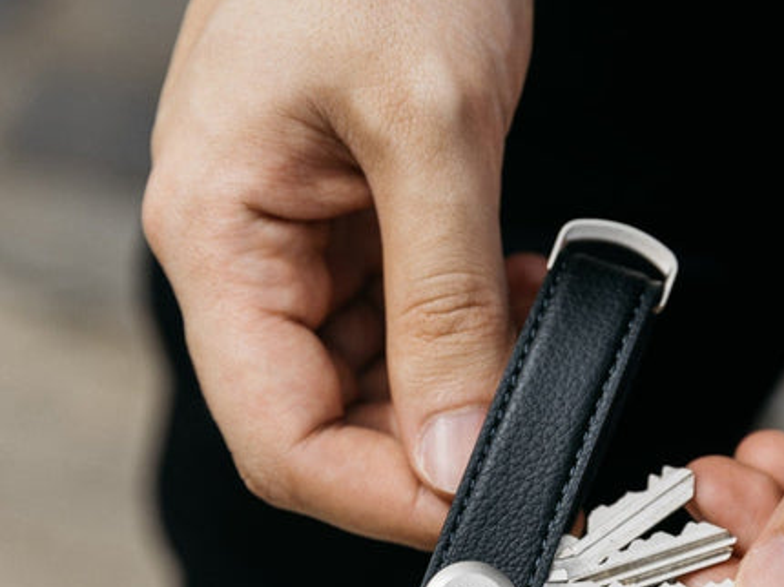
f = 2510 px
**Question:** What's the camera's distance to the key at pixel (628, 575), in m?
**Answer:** 0.509 metres

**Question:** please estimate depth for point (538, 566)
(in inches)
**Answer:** 20.1 inches

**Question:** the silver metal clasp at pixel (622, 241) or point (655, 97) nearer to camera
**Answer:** the silver metal clasp at pixel (622, 241)

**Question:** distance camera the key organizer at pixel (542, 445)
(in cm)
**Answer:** 51.5 centimetres

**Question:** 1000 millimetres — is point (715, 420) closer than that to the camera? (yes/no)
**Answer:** yes

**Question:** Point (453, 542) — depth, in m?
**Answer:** 0.508 metres

